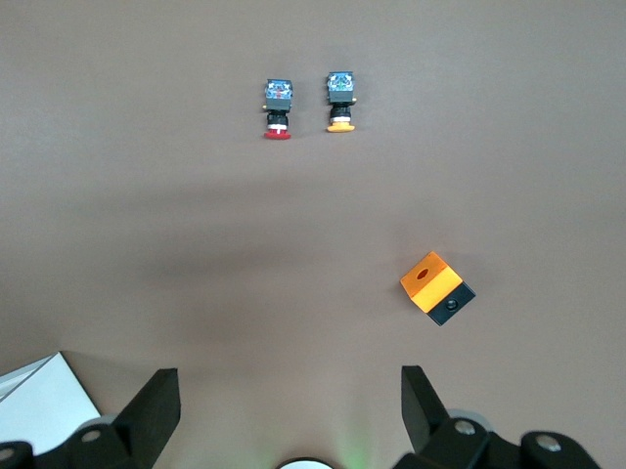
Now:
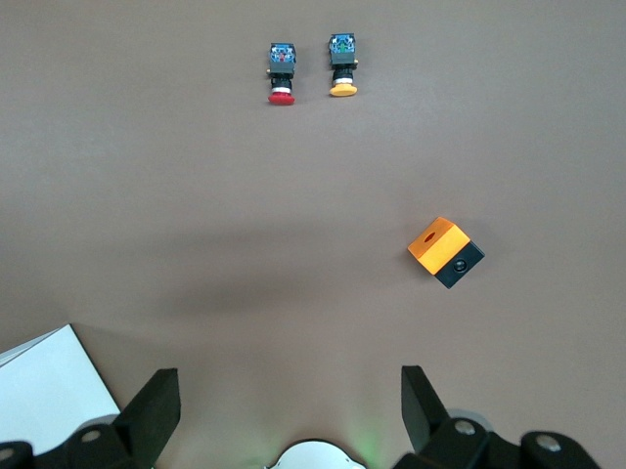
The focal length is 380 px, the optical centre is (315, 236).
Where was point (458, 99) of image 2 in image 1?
[454, 137]
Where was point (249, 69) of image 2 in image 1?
[245, 102]
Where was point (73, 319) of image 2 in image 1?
[63, 345]
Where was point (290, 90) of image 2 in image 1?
[286, 126]
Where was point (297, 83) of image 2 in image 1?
[294, 117]
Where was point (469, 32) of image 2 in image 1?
[468, 72]
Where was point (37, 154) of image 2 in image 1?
[23, 183]
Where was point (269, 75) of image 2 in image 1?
[265, 111]
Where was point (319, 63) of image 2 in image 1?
[316, 97]
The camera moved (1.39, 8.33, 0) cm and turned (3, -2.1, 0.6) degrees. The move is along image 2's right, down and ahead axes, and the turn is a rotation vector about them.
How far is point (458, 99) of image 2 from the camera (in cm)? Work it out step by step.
Match in image 1: (454, 137)
Lens distortion: small
Without the rotation = (454, 137) rotated by (-3, 2.1, -0.6) degrees = (467, 155)
Shift in y = 155 - 99 = 56 px
Pixels from centre = 155 - 236 = -81 px
Depth = (focal length × move down - pixels from centre × move ahead) / shift = (380 × 8.33 - (-81) × 0) / 56 = (3165.4 - 0) / 56 = 3165.4 / 56 = 56.5 cm
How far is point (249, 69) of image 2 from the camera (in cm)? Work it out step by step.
Match in image 1: (245, 102)
Lens distortion: small
Without the rotation = (245, 102) rotated by (-3, 2.1, -0.6) degrees = (259, 125)
Shift in y = 125 - 69 = 56 px
Pixels from centre = 125 - 236 = -111 px
Depth = (focal length × move down - pixels from centre × move ahead) / shift = (380 × 8.33 - (-111) × 0) / 56 = (3165.4 - 0) / 56 = 3165.4 / 56 = 56.5 cm
